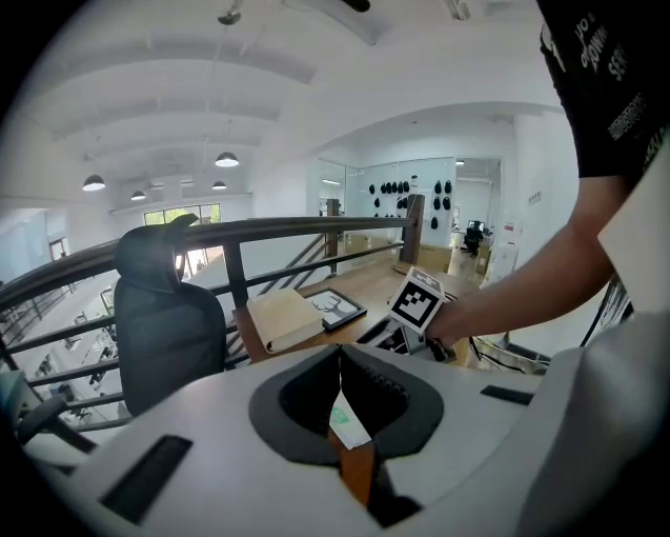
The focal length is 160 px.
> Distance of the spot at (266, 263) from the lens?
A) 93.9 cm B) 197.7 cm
B) 197.7 cm
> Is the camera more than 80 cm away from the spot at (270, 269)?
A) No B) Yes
B) Yes
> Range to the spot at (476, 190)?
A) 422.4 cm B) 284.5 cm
A) 422.4 cm
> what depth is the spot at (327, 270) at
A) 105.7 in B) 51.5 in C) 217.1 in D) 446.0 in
A) 105.7 in
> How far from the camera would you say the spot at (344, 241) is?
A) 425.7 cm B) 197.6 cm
A) 425.7 cm
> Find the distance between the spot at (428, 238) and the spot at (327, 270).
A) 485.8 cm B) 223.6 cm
B) 223.6 cm
